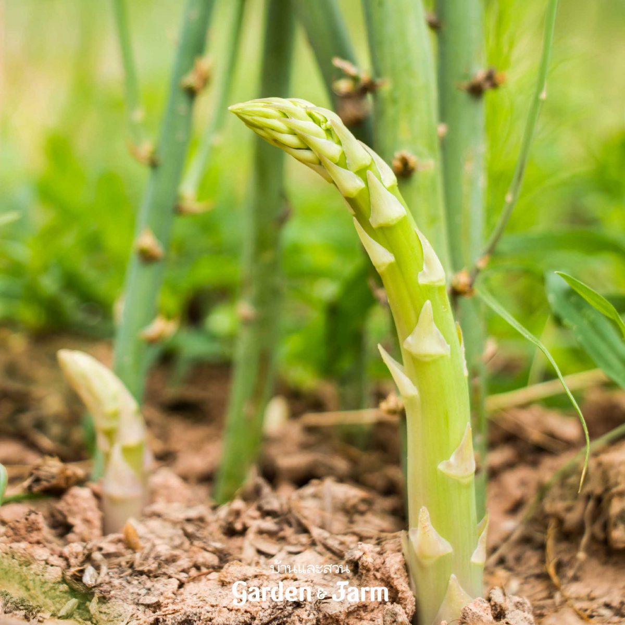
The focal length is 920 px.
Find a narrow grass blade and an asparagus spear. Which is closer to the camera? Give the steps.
Narrow grass blade: pixel (549, 358), depth ≈ 18.3 cm
Asparagus spear: pixel (112, 435), depth ≈ 23.1 cm
Depths: 18.3 < 23.1
Answer: narrow grass blade
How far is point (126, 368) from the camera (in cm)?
25.1
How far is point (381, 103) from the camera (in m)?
0.21
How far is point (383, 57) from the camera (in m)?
0.21
